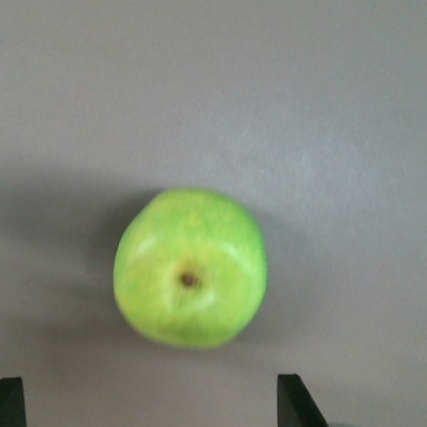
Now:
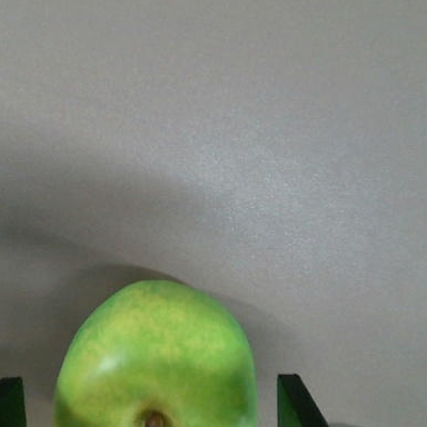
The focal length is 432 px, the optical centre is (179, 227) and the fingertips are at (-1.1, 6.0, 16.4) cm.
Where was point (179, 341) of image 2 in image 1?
[201, 214]
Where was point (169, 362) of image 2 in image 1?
[194, 229]
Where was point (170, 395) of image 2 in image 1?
[198, 251]
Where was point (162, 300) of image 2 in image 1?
[186, 192]
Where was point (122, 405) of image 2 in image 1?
[164, 263]
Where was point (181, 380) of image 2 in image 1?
[205, 240]
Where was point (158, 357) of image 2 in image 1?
[186, 226]
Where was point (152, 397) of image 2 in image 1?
[185, 254]
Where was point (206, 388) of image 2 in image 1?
[224, 244]
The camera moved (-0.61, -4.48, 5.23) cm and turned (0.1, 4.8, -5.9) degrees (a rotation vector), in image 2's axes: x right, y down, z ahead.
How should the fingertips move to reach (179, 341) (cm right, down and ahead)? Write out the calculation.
In image 1: (201, 214)
Lens distortion: small
Without the rotation = (201, 214) rotated by (-0.1, -4.8, 5.9) degrees = (166, 215)
Disparity in y = 215 - 341 = -126 px
Pixels from centre = 215 - 227 = -12 px
Depth = (focal length × move down - pixels from centre × move ahead) / disparity = (432 × (-4.48) - (-12) × 5.23) / (-126) = (-1935.36 - (-62.76)) / (-126) = -1872.6 / (-126) = 14.9 cm
Right of the camera = (x - centre x) × depth / focal length = (179 - 179) × 14.9 / 432 = 0.0 cm
Down from the camera = (y - centre y) × depth / focal length = (341 - 227) × 14.9 / 432 = 3.9 cm
From the fingertips = (right, down, depth) - fingertips = (0.0, 3.9, 14.9) - (-1.1, 6.0, 16.4) = (1.1, -2.1, -1.5) cm
Is that point where the fingertips would close? no
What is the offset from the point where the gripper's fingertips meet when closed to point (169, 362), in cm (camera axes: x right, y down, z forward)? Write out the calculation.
In image 1: (194, 229)
Lens distortion: small
Without the rotation = (194, 229) rotated by (-0.1, -4.8, 5.9) degrees = (158, 229)
Disparity in y = 229 - 362 = -133 px
Pixels from centre = 229 - 227 = 2 px
Depth = (focal length × move down - pixels from centre × move ahead) / disparity = (432 × (-4.48) - 2 × 5.23) / (-133) = (-1935.36 - 10.46) / (-133) = -1945.82 / (-133) = 14.6 cm
Right of the camera = (x - centre x) × depth / focal length = (169 - 179) × 14.6 / 432 = -0.3 cm
Down from the camera = (y - centre y) × depth / focal length = (362 - 227) × 14.6 / 432 = 4.6 cm
From the fingertips = (right, down, depth) - fingertips = (-0.3, 4.6, 14.6) - (-1.1, 6.0, 16.4) = (0.8, -1.4, -1.8) cm
Is that point where the fingertips would close? maybe
